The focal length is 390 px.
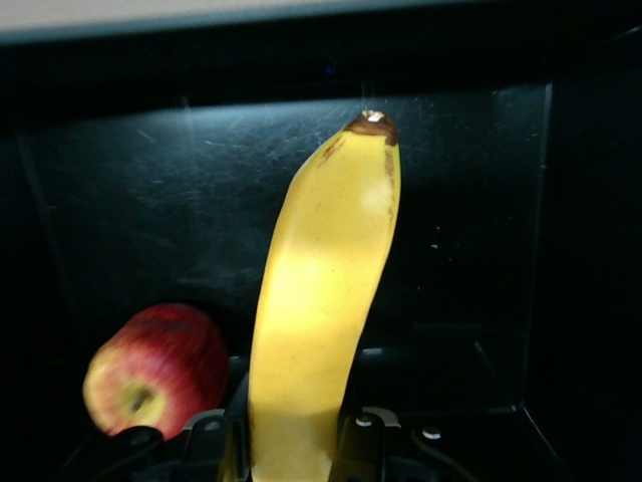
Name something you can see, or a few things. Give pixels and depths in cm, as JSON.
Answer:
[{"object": "banana", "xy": [326, 291], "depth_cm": 10.7}, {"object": "box floor", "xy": [150, 181], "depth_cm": 23.1}]

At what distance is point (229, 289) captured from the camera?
9.83 inches

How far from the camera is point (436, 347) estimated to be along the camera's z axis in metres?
0.26

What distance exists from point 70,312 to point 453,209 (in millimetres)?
255

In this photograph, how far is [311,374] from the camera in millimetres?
115

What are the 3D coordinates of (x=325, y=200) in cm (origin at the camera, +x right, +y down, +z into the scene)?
(0.0, -1.2, 10.3)

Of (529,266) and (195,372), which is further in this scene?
(529,266)

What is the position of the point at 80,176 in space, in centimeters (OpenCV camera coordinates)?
(-14.7, -4.2, 23.2)

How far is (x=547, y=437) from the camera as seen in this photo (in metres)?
0.25

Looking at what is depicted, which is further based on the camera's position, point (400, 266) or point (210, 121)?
point (400, 266)

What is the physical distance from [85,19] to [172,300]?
0.17 m

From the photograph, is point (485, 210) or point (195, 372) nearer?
point (195, 372)

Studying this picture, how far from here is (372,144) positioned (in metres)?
0.10

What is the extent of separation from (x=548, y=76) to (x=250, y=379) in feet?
0.70

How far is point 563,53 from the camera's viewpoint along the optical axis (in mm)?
193

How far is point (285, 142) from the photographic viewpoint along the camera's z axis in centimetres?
22.2

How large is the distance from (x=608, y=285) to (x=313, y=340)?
0.16m

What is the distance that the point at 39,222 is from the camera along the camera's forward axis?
236 mm
